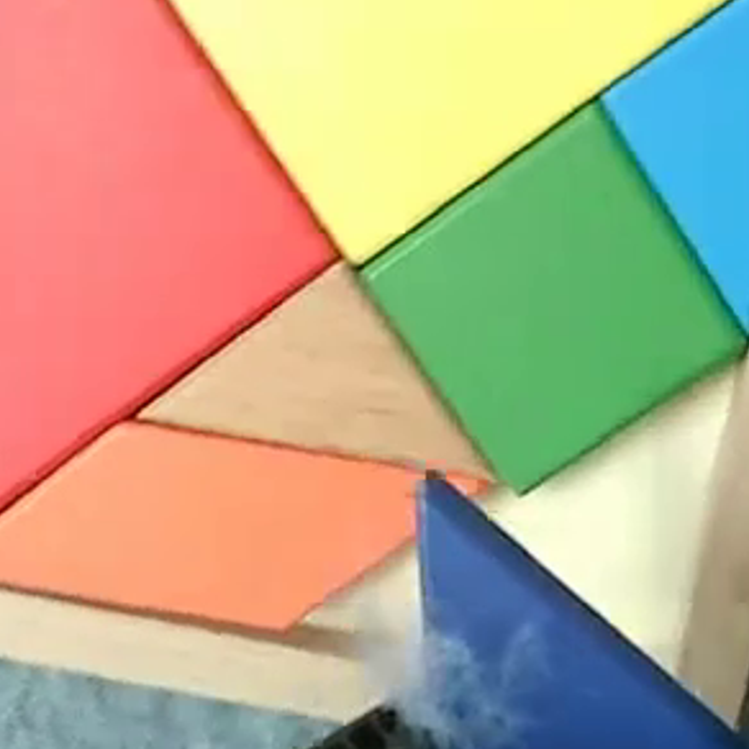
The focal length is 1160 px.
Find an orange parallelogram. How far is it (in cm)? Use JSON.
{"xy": [198, 524], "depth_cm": 15.1}
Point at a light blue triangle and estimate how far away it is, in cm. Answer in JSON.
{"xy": [734, 121], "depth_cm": 12.9}
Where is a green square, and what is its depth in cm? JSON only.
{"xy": [552, 286], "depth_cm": 13.6}
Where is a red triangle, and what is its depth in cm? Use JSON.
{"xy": [91, 201], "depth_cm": 13.8}
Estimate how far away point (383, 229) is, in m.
0.14
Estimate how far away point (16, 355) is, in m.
0.14
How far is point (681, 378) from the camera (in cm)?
13.8
